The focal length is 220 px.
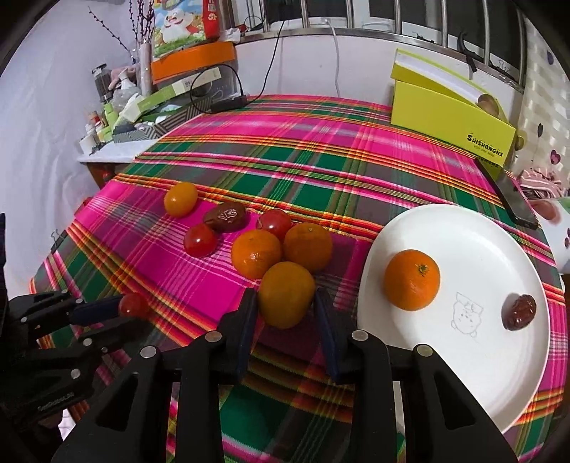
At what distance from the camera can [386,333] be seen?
0.12 meters

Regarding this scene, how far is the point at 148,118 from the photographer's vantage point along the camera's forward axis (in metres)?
0.51

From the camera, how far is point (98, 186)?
79.3cm

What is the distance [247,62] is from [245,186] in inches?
25.99

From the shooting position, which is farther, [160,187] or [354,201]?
[160,187]

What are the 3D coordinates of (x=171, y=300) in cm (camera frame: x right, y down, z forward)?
(-9.0, 4.9, 15.5)

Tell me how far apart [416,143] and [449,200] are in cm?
15.4

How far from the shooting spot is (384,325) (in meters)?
0.12

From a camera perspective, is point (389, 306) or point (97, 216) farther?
point (97, 216)

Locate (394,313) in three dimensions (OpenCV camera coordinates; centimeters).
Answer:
(7.3, 4.9, 12.6)

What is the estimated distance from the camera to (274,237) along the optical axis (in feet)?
0.49

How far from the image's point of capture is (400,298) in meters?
0.12

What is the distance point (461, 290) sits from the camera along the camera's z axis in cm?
12.6

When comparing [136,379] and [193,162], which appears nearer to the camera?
[136,379]

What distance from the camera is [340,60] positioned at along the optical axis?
0.47m

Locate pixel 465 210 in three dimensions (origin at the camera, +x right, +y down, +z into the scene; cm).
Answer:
(16.4, -2.6, 14.7)

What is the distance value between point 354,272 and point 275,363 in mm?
86

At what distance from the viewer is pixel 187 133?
396 millimetres

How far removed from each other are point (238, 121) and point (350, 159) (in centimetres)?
26.7

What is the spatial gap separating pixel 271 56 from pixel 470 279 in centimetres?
78.2

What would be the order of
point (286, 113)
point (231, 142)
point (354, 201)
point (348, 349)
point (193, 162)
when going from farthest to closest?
1. point (286, 113)
2. point (231, 142)
3. point (193, 162)
4. point (354, 201)
5. point (348, 349)

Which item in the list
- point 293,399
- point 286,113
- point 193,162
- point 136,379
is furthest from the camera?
point 286,113

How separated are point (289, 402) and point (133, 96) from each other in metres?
0.82
